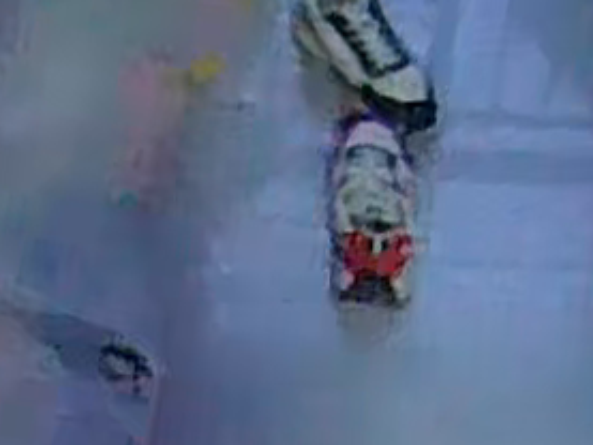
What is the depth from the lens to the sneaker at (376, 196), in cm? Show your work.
Edges: (371, 113), (371, 303)
True size parallel to the image plane ≈ 23.3 cm
Apparent size = 303 − 113 = 190 px
Focal length ≈ 1490 px
Distance = focal length × true size / apparent size = 1490 × 23.3 / 190 = 182.7 cm
